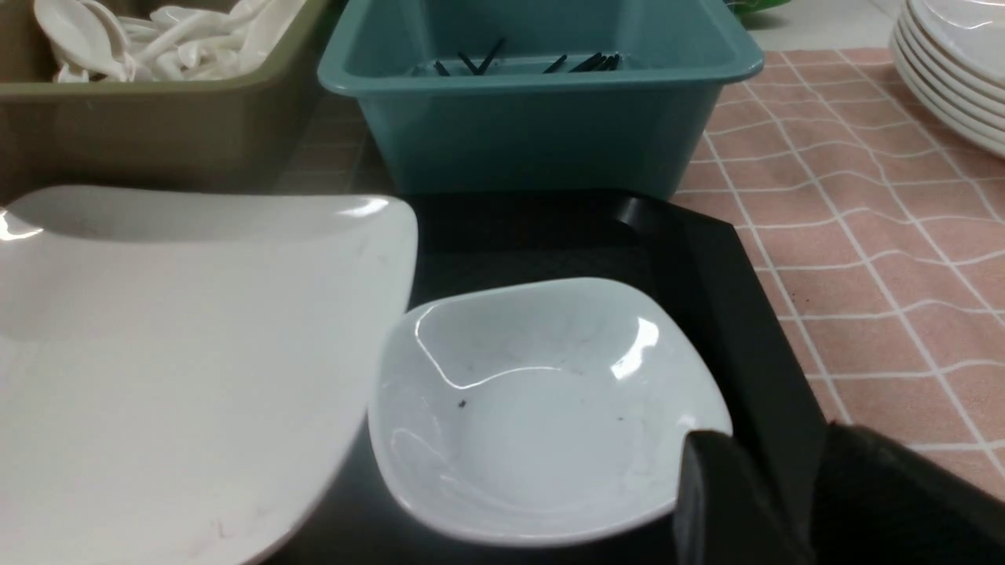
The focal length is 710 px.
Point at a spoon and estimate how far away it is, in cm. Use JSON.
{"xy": [71, 26], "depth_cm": 49.7}
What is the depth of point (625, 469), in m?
0.277
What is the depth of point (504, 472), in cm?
27.9
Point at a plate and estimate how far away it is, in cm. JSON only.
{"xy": [204, 307], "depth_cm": 36.1}
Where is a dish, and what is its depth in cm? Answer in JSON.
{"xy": [546, 393], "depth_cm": 31.0}
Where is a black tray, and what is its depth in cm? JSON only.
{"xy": [500, 240], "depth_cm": 40.4}
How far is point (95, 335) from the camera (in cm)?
34.8
